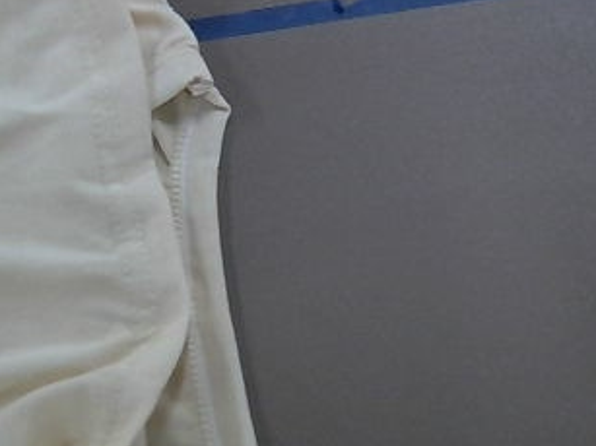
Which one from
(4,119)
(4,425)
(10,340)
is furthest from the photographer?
(4,119)

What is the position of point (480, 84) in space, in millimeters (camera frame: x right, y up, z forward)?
(64, 49, 316)

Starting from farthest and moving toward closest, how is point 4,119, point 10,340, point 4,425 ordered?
1. point 4,119
2. point 10,340
3. point 4,425

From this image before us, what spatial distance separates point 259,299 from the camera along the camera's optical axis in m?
0.302

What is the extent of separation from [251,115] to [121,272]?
7.4 cm

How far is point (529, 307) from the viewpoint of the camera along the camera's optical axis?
28.6cm

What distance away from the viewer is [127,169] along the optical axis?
317 mm

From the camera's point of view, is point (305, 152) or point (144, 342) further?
point (305, 152)

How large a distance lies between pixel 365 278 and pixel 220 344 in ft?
0.174

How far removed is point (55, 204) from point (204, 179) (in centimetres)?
5.1

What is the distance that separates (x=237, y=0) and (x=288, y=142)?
6.3 centimetres

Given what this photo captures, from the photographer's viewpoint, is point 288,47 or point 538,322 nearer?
point 538,322

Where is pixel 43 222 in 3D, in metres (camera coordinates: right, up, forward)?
(-0.087, 0.000, 0.311)

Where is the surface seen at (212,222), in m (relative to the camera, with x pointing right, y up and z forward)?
(-0.029, 0.000, 0.312)

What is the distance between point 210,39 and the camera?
340mm

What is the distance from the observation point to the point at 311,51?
1.087 feet

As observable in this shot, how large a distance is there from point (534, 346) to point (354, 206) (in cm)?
7.6

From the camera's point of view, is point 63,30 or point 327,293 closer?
point 327,293

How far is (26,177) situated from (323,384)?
0.126 metres

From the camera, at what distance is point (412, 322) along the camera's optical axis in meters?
0.291

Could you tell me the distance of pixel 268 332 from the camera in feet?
0.977

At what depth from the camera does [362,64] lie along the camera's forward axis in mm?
326

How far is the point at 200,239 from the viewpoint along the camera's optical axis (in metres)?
0.310
